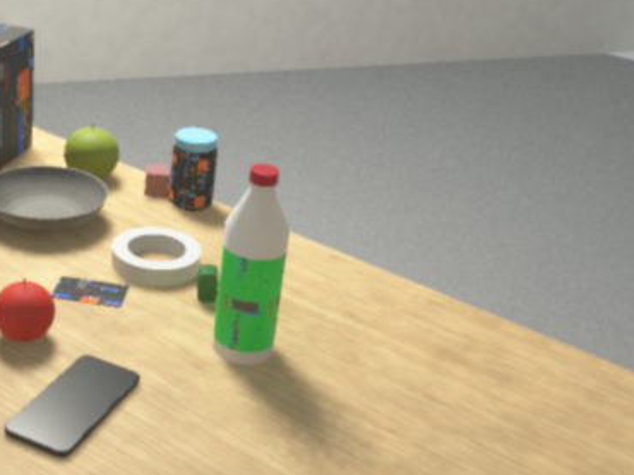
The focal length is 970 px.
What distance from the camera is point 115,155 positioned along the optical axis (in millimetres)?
1407

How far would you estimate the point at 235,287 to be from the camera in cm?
102.0

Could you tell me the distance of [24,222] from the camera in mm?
1208

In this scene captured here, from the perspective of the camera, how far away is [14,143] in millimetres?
1443
